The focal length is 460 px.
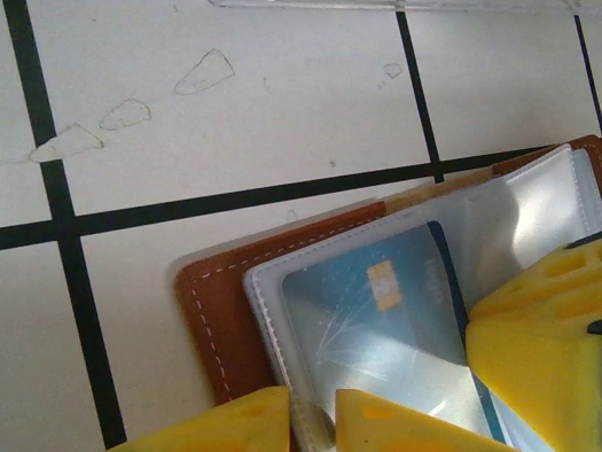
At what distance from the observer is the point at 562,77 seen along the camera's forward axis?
175 mm

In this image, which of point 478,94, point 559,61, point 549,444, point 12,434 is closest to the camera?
point 12,434

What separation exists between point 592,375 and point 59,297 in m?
0.10

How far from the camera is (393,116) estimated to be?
12.9cm

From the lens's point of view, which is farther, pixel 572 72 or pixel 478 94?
pixel 572 72

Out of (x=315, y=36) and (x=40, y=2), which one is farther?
(x=315, y=36)

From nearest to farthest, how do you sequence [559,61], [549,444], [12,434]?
[12,434], [549,444], [559,61]

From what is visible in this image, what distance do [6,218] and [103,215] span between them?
0.02m

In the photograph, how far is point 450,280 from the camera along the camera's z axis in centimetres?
11.7

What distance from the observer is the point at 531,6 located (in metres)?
0.17

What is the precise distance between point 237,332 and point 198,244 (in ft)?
0.07

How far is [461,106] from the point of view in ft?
0.47

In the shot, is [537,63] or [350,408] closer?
[350,408]

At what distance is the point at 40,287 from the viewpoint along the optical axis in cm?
8.1

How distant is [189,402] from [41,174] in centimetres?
5.2

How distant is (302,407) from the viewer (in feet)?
0.31

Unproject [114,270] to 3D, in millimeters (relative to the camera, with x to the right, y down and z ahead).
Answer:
(-36, 9, 88)

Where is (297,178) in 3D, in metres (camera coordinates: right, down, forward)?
(-0.001, -0.011, 0.111)

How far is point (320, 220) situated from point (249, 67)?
40 mm

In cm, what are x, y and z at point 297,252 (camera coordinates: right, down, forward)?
(-0.1, 0.6, 10.2)

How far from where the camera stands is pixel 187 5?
10.4 centimetres

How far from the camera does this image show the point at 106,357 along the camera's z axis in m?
0.09
